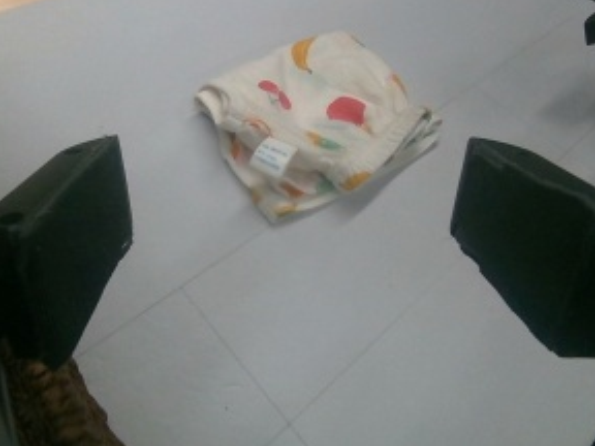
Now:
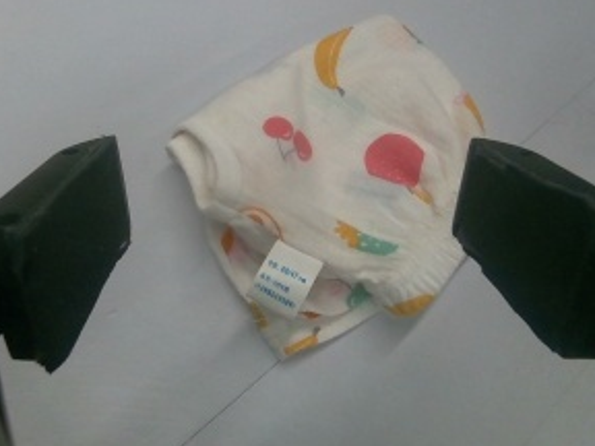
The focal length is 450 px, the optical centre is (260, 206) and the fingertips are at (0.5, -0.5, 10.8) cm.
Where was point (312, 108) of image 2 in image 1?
[291, 80]
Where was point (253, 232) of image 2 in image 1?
[252, 135]
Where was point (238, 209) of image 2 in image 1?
[243, 120]
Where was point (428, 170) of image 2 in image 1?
[368, 114]
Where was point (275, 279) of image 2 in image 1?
[267, 153]
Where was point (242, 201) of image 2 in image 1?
[246, 115]
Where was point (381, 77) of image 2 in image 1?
[336, 64]
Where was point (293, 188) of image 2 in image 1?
[278, 118]
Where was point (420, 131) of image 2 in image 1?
[364, 95]
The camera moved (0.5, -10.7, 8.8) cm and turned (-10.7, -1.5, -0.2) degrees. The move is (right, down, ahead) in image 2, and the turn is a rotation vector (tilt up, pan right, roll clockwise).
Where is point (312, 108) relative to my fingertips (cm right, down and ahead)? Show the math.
Match in image 1: (291, 80)
Lens distortion: small
Without the rotation = (291, 80) rotated by (10.7, 1.5, 0.2) degrees = (306, -17)
Disparity in y = -17 - 108 = -125 px
Pixels from centre = -17 - 206 = -223 px
Depth = (focal length · move down - pixels from centre · move ahead) / disparity = (450 · (-10.7) - (-223) · 8.8) / (-125) = (-4815 - (-1962.4)) / (-125) = -2852.6 / (-125) = 22.8 cm
Right of the camera = (x - centre x) · depth / focal length = (312 - 260) · 22.8 / 450 = 2.6 cm
Down from the camera = (y - centre y) · depth / focal length = (108 - 206) · 22.8 / 450 = -5.0 cm
From the fingertips = (right, down, depth) - fingertips = (2.6, -5.0, 22.8) - (0.5, -0.5, 10.8) = (2.1, -4.5, 12.0) cm
Between the fingers? no
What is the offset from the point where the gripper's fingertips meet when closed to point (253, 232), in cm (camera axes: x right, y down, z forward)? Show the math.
Match in image 1: (252, 135)
Lens distortion: small
Without the rotation = (252, 135) rotated by (10.7, 1.5, 0.2) degrees = (264, 45)
Disparity in y = 45 - 232 = -187 px
Pixels from centre = 45 - 206 = -161 px
Depth = (focal length · move down - pixels from centre · move ahead) / disparity = (450 · (-10.7) - (-161) · 8.8) / (-187) = (-4815 - (-1416.8)) / (-187) = -3398.2 / (-187) = 18.2 cm
Right of the camera = (x - centre x) · depth / focal length = (253 - 260) · 18.2 / 450 = -0.3 cm
Down from the camera = (y - centre y) · depth / focal length = (232 - 206) · 18.2 / 450 = 1.1 cm
From the fingertips = (right, down, depth) - fingertips = (-0.3, 1.1, 18.2) - (0.5, -0.5, 10.8) = (-0.8, 1.6, 7.4) cm
Between the fingers? no
